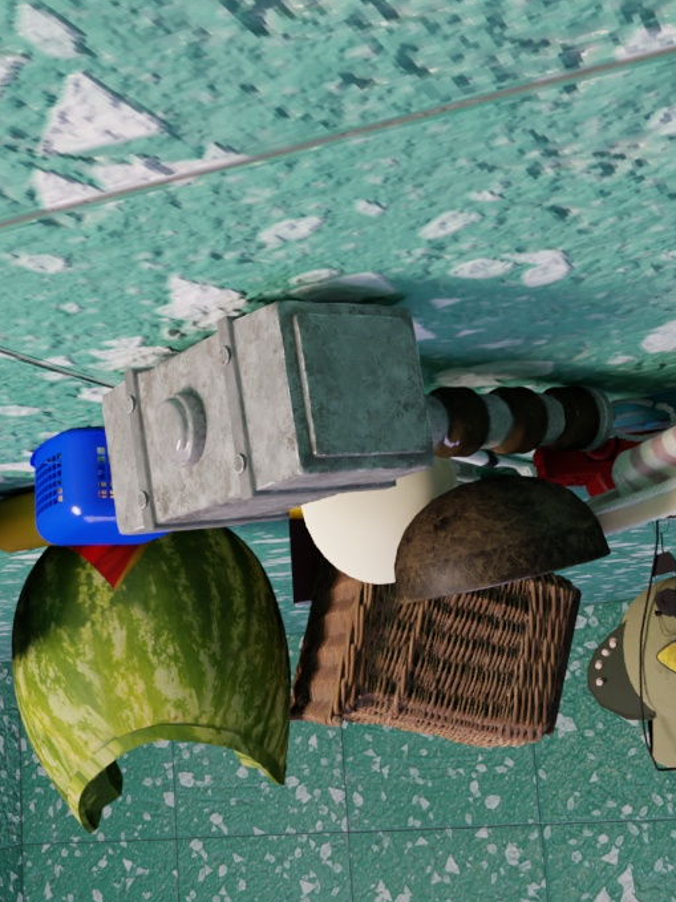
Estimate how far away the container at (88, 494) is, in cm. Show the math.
Endpoints: (38, 533), (165, 533)
Actual size ~ 8.2 cm
Size in pixels = 165 - 38 = 127 px
Focal length ~ 1220 px
Distance from the camera = focal length * actual size / size in pixels = 1220 * 8.2 / 127 = 78.8 cm
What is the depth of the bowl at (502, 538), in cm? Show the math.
Endpoints: (394, 570), (598, 519)
Actual size ~ 11.7 cm
Size in pixels = sqrt((598 - 394)**2 + (570 - 519)**2) = 210 px
Distance from the camera = focal length * actual size / size in pixels = 1220 * 11.7 / 210 = 68.0 cm
